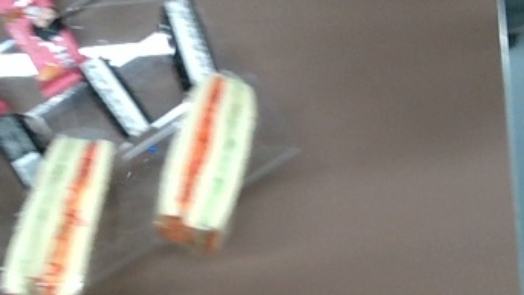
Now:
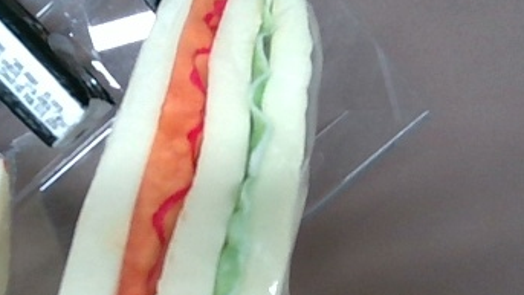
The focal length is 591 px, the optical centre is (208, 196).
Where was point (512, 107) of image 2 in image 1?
[353, 157]
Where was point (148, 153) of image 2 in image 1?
[190, 145]
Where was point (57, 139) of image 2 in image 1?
[132, 136]
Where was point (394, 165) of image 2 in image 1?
[288, 180]
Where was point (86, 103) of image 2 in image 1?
[150, 122]
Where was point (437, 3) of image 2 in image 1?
[320, 96]
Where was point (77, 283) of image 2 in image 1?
[168, 182]
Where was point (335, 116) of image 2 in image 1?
[258, 148]
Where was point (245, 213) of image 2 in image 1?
[224, 169]
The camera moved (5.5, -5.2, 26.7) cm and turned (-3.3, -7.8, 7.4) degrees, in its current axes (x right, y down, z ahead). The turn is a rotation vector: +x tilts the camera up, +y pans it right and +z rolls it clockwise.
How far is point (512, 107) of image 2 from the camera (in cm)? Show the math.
Same point in image 1: (353, 157)
Lens distortion: small
With the camera's turn undone = (353, 157) rotated by (3.3, 7.8, -7.4) degrees = (434, 96)
Parallax in x = 434 - 512 = -78 px
Pixels from centre = 434 - 208 = 226 px
Depth = (focal length * move right - pixels from centre * move ahead) / parallax = (591 * 5.5 - 226 * 26.7) / (-78) = (3250.5 - 6034.2) / (-78) = -2783.7 / (-78) = 35.7 cm
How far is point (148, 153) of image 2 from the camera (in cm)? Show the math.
Same point in image 1: (190, 145)
Lens distortion: small
With the camera's turn undone = (190, 145) rotated by (3.3, 7.8, -7.4) degrees = (262, 108)
Parallax in x = 262 - 148 = 114 px
Pixels from centre = 262 - 208 = 54 px
Depth = (focal length * move right - pixels from centre * move ahead) / parallax = (591 * 5.5 - 54 * 26.7) / 114 = (3250.5 - 1441.8) / 114 = 1808.7 / 114 = 15.9 cm
